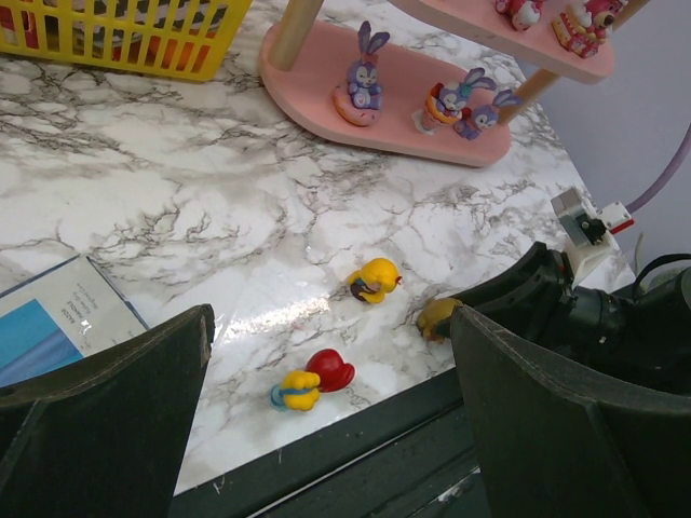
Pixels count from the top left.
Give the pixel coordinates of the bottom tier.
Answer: 404,82
